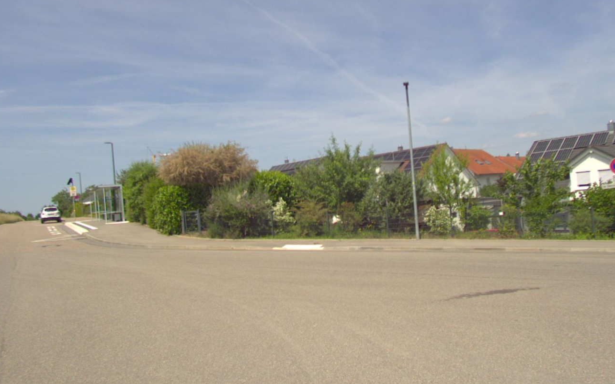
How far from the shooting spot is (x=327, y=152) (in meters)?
23.8

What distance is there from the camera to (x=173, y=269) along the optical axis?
12135 millimetres

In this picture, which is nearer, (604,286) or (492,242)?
(604,286)

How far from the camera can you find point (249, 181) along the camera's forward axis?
22387 millimetres

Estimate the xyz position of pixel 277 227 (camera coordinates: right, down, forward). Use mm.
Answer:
(-1375, 1591, 21804)

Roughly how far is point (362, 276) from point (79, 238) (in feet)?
63.8

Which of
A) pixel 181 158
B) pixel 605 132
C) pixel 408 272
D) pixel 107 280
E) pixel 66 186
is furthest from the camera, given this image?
pixel 66 186

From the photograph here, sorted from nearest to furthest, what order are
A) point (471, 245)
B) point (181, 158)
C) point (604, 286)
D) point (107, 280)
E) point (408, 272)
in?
point (604, 286) < point (107, 280) < point (408, 272) < point (471, 245) < point (181, 158)

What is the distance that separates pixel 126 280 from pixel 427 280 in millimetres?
6413

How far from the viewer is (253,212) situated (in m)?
21.0

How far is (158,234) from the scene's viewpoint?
77.9 ft

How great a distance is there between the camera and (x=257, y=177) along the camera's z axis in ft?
86.8

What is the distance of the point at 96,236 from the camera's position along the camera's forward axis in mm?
24369

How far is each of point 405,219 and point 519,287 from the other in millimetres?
11059

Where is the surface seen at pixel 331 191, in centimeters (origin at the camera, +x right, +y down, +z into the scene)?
(119, -1, 2434)

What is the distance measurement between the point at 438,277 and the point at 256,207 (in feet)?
40.5

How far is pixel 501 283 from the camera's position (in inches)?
364

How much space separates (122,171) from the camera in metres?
37.0

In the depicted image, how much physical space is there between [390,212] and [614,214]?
8484mm

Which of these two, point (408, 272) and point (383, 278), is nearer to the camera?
point (383, 278)

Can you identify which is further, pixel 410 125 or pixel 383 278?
pixel 410 125

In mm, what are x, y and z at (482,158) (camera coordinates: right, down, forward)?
(26497, -4922, 72557)

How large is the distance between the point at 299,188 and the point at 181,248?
23.7 feet
